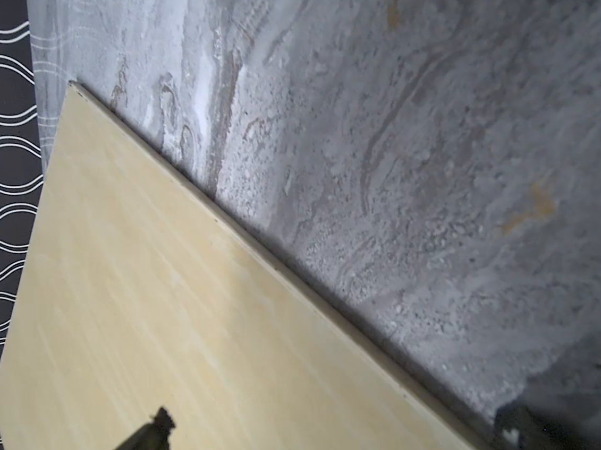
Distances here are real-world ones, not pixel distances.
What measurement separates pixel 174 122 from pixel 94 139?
3.83 inches

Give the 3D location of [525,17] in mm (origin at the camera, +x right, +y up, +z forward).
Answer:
(48, 41, 72)

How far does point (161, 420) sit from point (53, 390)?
0.583 ft

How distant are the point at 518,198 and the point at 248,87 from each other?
0.338 ft

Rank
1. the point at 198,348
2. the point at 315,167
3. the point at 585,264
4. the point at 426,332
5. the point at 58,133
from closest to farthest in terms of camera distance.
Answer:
the point at 585,264
the point at 426,332
the point at 315,167
the point at 198,348
the point at 58,133

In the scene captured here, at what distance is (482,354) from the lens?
0.279ft

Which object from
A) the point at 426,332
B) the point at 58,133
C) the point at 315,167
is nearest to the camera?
the point at 426,332

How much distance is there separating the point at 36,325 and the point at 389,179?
0.375 meters

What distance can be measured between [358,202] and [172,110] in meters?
0.116

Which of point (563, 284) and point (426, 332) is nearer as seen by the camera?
point (563, 284)

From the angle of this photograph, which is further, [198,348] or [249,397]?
[198,348]

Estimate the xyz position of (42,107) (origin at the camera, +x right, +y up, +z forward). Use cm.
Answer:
(-21.5, 9.1, 33.7)

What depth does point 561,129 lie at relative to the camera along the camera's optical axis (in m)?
0.069

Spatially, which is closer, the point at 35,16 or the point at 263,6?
the point at 263,6

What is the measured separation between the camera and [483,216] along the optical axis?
0.270 feet

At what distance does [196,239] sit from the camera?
0.176 m

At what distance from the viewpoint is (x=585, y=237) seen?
6.7 centimetres

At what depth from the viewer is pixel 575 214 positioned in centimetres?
6.9

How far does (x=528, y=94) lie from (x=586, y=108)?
0.46 inches

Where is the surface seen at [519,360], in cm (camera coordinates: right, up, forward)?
(5.3, -3.0, 7.9)

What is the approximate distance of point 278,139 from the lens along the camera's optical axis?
0.132 m

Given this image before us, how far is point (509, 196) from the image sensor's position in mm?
78

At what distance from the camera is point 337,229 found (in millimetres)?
117
